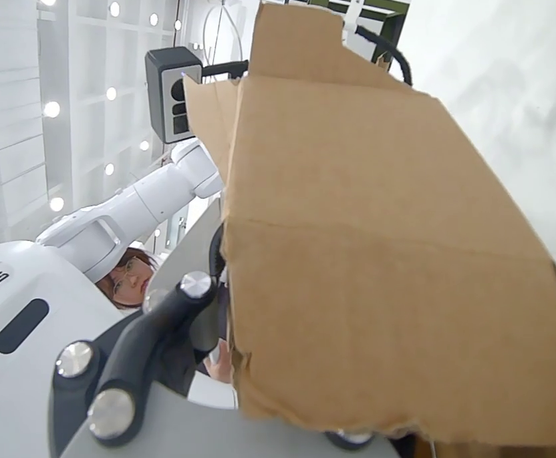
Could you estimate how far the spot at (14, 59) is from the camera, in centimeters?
Approximately 344.6 cm.
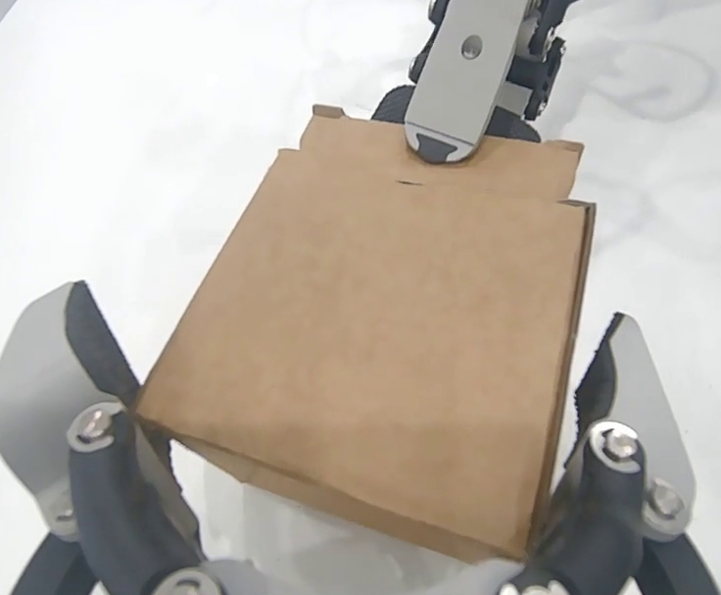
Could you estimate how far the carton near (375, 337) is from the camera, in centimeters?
Approximately 10.1 cm.
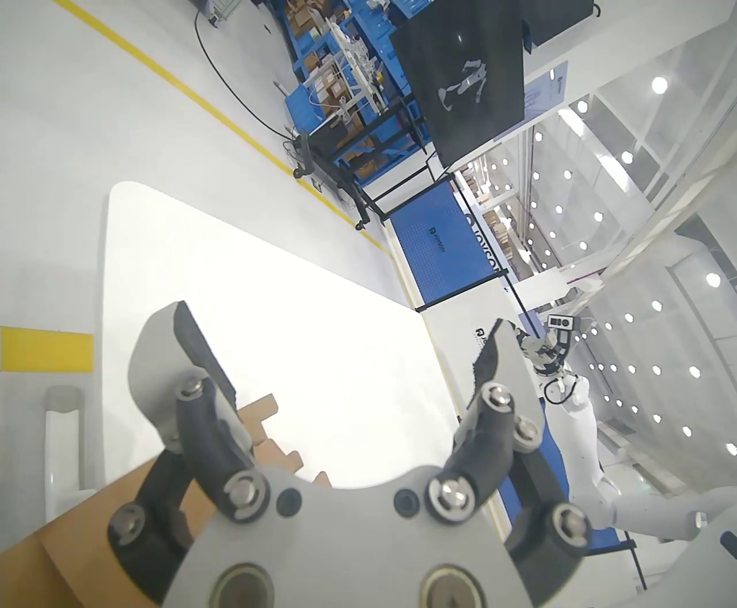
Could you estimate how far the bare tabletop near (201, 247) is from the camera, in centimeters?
Approximately 29.1 cm.
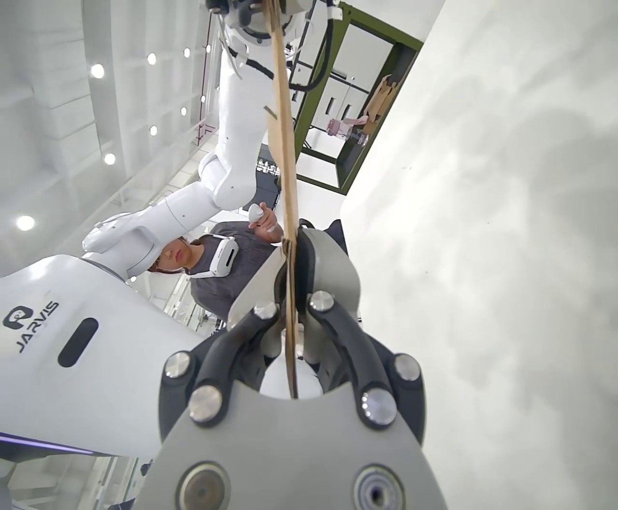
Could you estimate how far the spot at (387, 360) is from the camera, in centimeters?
Approximately 7.1 cm.
